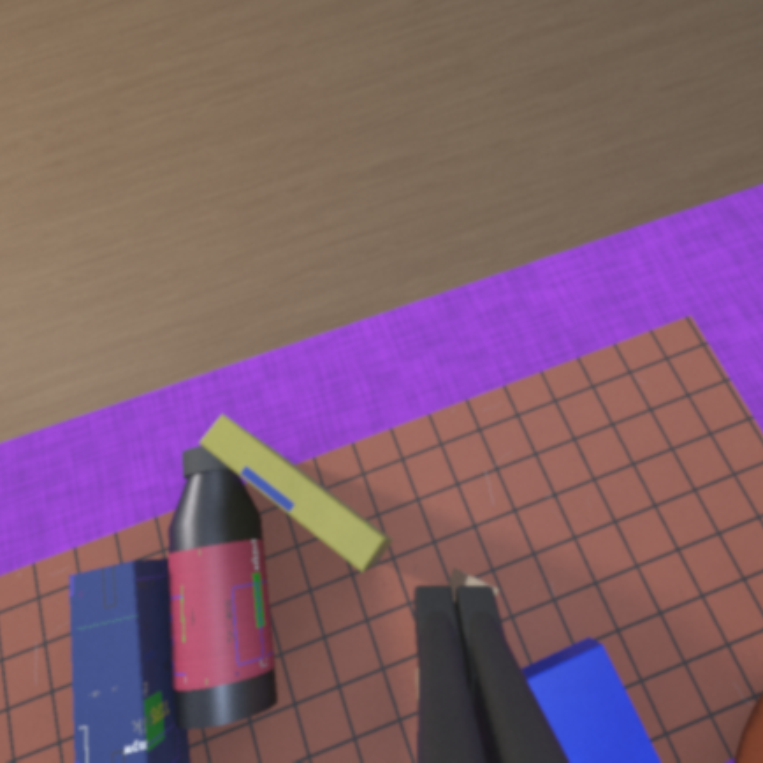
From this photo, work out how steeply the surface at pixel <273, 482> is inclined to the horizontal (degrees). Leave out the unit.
0
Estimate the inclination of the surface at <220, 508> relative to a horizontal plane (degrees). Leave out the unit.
33
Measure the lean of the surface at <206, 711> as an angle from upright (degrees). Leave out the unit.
85
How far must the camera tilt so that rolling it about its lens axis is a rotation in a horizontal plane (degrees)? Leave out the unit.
16
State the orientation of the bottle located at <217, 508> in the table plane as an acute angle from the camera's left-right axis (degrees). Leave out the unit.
81
